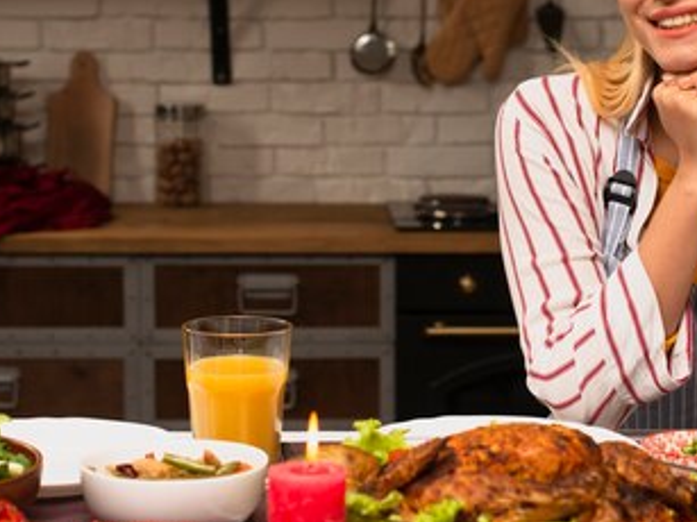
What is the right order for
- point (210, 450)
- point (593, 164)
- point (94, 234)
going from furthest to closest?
point (94, 234), point (593, 164), point (210, 450)

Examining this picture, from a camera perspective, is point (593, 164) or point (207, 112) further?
point (207, 112)

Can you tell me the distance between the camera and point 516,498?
4.79 feet

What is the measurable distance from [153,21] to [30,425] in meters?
2.69

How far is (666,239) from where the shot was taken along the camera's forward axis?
219 centimetres

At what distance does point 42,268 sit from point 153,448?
225 centimetres

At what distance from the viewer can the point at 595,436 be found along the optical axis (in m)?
1.93

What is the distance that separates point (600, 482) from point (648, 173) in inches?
38.8

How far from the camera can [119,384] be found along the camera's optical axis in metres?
4.01

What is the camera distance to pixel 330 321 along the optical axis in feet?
13.2

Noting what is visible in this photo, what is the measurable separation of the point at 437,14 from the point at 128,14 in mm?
781

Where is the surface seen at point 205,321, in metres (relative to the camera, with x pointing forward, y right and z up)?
(1.89, -0.15, -0.06)

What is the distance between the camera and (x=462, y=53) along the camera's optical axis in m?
4.57

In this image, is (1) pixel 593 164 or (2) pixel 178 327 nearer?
(1) pixel 593 164

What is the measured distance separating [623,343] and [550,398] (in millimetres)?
113

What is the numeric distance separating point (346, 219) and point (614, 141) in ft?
6.28

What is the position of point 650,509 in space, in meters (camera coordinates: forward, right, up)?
(1.47, 0.24, -0.20)

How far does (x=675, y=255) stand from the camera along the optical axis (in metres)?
2.18

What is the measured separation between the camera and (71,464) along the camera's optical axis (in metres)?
1.86

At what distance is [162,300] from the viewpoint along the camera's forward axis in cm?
401

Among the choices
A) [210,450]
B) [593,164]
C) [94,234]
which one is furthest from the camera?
[94,234]

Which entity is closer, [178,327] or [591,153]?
[591,153]

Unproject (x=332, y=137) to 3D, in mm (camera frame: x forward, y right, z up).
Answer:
(4629, -40, 315)
